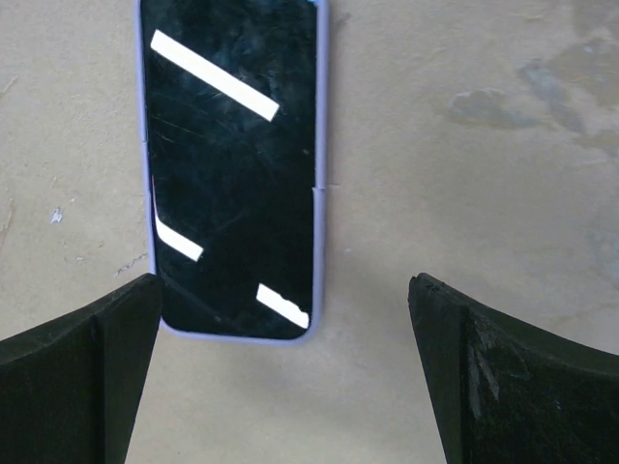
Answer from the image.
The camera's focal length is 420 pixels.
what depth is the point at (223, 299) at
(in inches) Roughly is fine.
7 in.
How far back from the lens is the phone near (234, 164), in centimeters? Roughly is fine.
17 cm.
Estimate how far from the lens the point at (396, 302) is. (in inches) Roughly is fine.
7 in.
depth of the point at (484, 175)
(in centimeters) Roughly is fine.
17 cm.
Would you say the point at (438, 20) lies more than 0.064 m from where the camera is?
Yes.
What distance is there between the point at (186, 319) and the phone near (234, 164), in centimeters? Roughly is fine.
7 cm.
